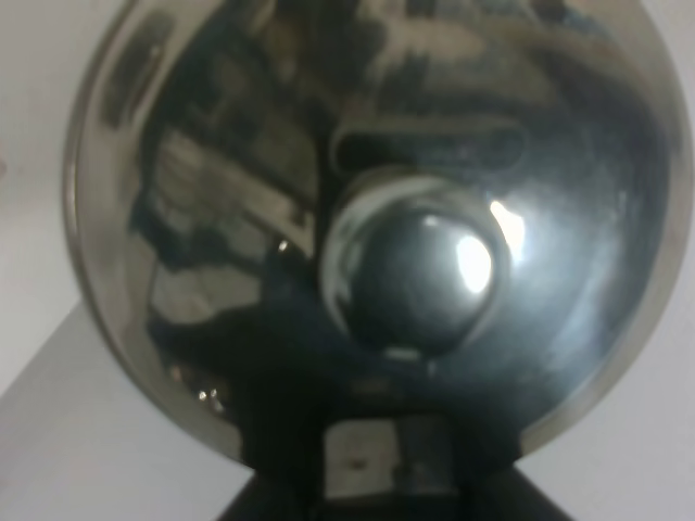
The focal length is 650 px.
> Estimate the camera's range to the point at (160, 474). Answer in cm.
34.3 centimeters
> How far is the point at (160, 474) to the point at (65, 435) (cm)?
5.7 centimeters
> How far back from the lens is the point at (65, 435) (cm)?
35.2 centimeters
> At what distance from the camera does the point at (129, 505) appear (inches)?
13.5 inches
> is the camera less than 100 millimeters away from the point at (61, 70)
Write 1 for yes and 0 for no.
0
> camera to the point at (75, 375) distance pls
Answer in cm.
35.1 centimeters
